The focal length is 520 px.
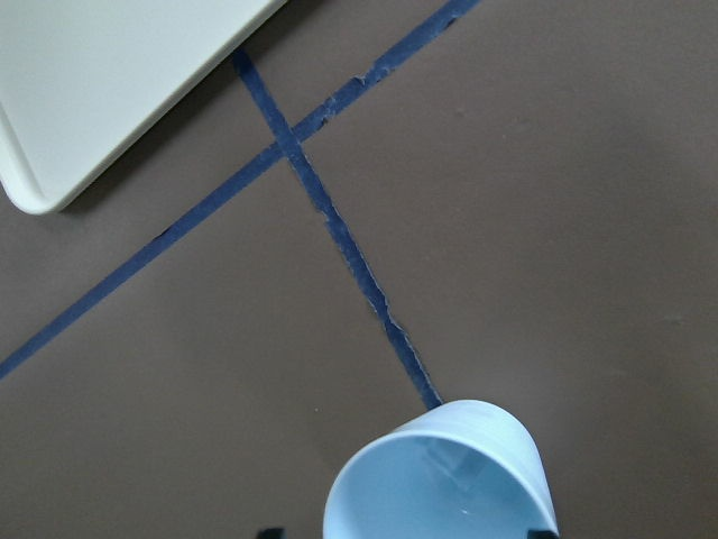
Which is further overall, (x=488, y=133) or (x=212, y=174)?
(x=212, y=174)

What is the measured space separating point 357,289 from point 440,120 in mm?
90

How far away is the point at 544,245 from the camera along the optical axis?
0.741 feet

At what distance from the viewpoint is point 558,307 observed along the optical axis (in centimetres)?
22.5

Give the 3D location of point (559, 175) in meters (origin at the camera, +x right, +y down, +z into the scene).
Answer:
(0.085, -0.040, 0.223)

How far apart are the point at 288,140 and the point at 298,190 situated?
0.026m

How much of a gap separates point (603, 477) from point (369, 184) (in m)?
0.167

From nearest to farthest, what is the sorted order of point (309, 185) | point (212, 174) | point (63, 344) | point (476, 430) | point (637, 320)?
point (476, 430) < point (637, 320) < point (309, 185) < point (212, 174) < point (63, 344)

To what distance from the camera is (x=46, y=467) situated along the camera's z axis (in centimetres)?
34.5

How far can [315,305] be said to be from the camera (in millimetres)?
267

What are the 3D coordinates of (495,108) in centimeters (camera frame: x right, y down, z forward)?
(6.0, -7.1, 23.1)

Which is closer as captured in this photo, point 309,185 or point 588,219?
point 588,219

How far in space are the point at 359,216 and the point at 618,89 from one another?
0.410 feet

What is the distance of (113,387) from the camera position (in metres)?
0.320

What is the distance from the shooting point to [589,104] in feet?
0.713

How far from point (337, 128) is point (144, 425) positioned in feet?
0.687

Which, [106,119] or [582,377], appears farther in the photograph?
[106,119]

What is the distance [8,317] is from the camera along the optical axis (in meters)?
0.352

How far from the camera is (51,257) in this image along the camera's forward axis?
0.335 meters

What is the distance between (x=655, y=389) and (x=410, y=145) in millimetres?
149

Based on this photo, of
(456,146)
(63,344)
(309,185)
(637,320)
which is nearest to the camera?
(637,320)

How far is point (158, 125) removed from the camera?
0.300 m

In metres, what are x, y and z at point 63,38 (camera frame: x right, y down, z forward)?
(-0.185, -0.143, 0.322)
